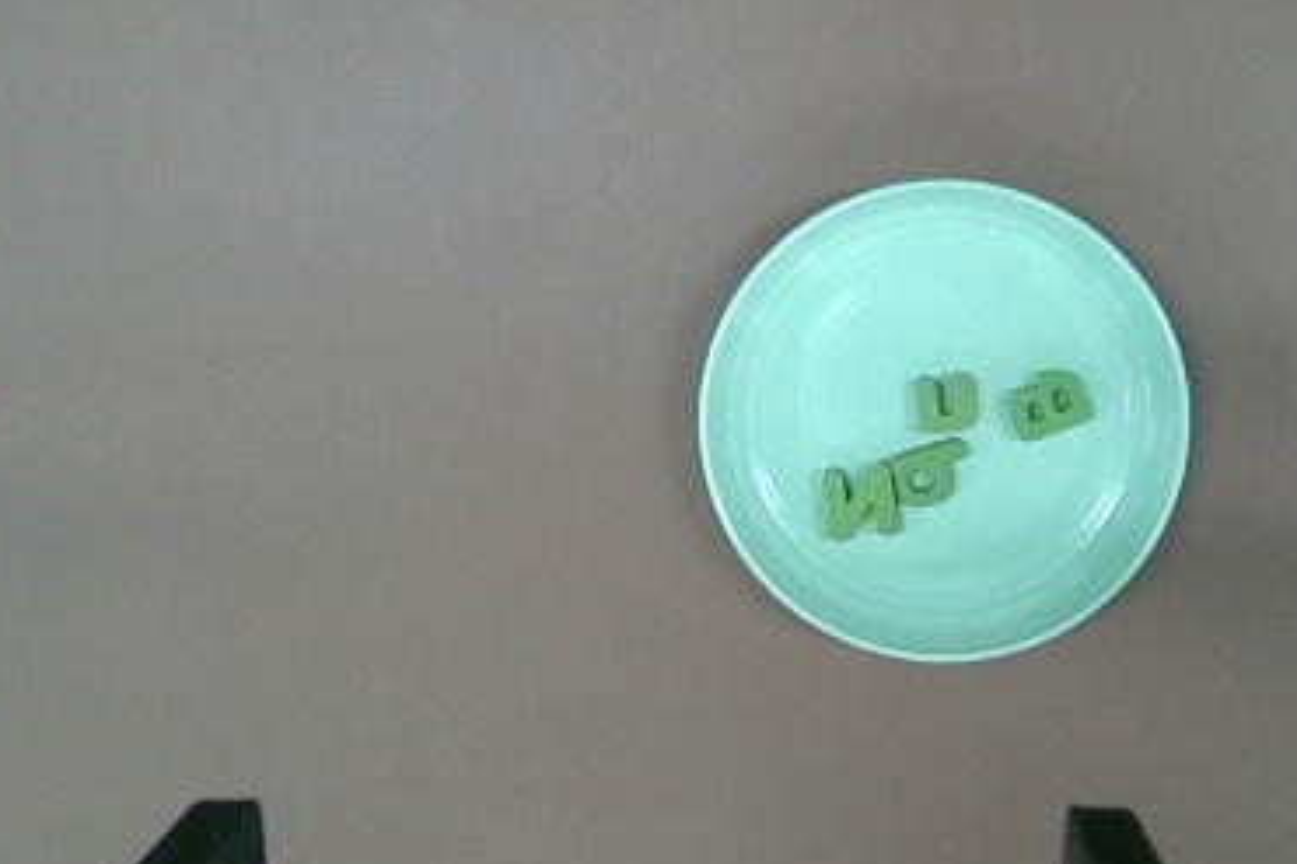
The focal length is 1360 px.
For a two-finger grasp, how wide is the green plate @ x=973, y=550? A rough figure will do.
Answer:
0.20 metres
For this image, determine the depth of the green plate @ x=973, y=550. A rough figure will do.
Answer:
Its depth is about 0.58 metres.
